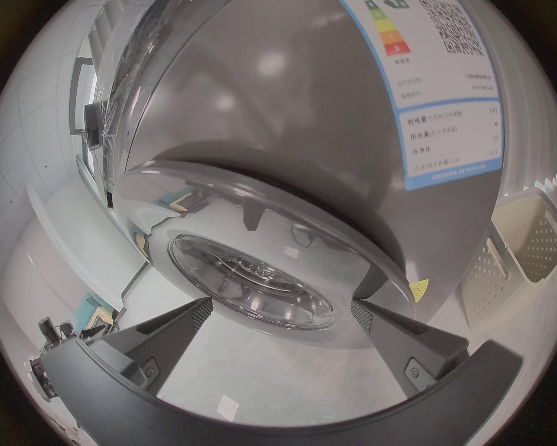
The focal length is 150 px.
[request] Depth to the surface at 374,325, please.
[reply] 2.7 inches
